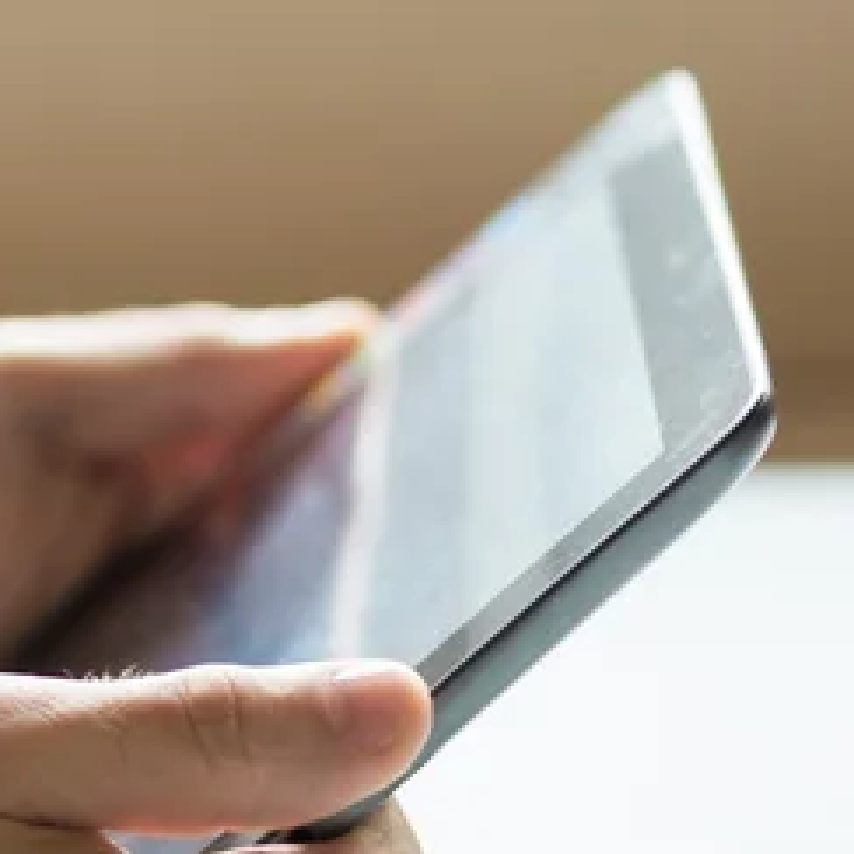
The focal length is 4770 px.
Operator: Estimate the camera's range to the tablet.
[A] 72 cm [B] 47 cm
Robot: [A] 72 cm
